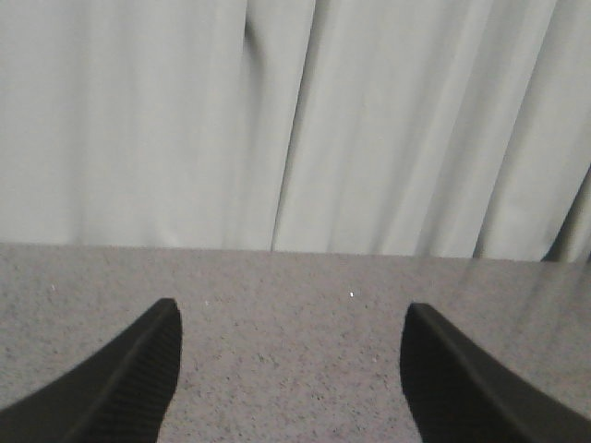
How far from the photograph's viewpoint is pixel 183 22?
0.497 metres

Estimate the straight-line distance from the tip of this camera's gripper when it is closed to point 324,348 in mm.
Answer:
386

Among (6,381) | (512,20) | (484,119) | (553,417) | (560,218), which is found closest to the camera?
(553,417)

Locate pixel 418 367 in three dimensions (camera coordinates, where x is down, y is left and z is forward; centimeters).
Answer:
(3.7, -2.8, 10.3)

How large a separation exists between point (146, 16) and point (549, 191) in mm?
712

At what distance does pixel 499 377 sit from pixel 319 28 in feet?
1.738

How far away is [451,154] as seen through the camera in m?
0.715

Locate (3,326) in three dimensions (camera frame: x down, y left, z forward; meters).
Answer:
(0.108, 0.257, 0.404)

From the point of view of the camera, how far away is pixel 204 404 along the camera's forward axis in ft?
1.245

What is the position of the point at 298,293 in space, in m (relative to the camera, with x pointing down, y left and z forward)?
(0.112, -0.003, 0.566)

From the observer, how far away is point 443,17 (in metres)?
0.615

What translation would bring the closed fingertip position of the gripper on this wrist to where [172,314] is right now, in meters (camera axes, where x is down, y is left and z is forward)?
(-0.008, 0.027, -0.015)

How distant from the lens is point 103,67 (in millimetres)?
508

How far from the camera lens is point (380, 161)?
0.686 m

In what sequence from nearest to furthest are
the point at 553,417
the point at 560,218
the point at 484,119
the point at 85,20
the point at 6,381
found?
the point at 553,417 < the point at 6,381 < the point at 85,20 < the point at 484,119 < the point at 560,218

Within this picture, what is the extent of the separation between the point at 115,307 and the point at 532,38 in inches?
25.71

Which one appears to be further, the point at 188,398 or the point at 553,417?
the point at 188,398

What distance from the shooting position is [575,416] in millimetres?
70

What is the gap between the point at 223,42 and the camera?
513 mm

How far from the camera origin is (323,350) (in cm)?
47.9

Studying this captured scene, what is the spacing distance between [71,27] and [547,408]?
1.705ft

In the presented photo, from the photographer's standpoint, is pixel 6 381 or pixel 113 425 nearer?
pixel 113 425

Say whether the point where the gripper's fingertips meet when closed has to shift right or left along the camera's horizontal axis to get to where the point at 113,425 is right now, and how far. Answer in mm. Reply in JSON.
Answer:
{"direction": "left", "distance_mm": 28}

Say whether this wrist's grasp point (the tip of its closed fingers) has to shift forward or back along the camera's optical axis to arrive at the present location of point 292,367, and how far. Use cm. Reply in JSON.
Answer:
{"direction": "forward", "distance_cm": 32.8}

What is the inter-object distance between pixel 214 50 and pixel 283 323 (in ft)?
1.031

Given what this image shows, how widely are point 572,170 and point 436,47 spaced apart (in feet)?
1.259
